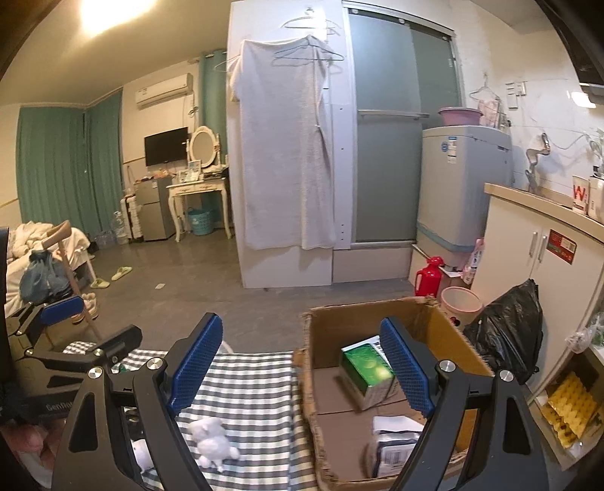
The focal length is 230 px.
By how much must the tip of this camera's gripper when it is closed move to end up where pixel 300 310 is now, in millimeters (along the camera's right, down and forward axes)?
(-8, 299, 1220)

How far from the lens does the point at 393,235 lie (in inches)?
60.18

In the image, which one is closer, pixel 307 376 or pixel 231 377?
pixel 307 376

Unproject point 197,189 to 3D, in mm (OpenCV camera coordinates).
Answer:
(-1190, -734, 2401)

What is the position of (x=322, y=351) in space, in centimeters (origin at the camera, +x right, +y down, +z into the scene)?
(3.8, 17.4, 38.9)

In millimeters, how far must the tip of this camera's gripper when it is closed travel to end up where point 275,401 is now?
251

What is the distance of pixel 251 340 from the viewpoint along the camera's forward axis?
1.122 metres

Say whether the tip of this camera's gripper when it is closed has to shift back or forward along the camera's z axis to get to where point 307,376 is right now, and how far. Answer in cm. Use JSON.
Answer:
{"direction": "forward", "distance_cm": 11.0}

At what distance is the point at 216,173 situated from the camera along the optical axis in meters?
2.479

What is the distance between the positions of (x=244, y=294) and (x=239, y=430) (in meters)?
1.322

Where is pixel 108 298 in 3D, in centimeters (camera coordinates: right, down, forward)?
(-160.4, 36.9, 141.3)

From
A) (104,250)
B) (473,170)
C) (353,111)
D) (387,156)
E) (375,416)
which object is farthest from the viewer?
(104,250)

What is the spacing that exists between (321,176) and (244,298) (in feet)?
2.958

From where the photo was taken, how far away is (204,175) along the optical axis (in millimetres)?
2463

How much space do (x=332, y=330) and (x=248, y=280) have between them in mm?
1263

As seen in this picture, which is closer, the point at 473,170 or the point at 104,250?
the point at 473,170

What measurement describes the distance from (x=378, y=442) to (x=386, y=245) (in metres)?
1.448

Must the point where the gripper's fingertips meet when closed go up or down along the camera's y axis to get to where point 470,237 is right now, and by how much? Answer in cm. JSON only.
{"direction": "up", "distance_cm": 12.1}

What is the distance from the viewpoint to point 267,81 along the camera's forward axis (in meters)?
1.062

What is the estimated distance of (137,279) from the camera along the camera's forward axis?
1.715m

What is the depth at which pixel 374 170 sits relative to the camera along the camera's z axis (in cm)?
136.1

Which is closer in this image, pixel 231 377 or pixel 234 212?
pixel 231 377

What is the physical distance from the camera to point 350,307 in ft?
1.179

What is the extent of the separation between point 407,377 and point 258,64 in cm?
151.7

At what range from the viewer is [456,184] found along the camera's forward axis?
3.133ft

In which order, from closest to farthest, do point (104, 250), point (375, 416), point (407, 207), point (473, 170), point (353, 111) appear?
1. point (375, 416)
2. point (473, 170)
3. point (353, 111)
4. point (407, 207)
5. point (104, 250)

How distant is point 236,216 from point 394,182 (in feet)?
3.359
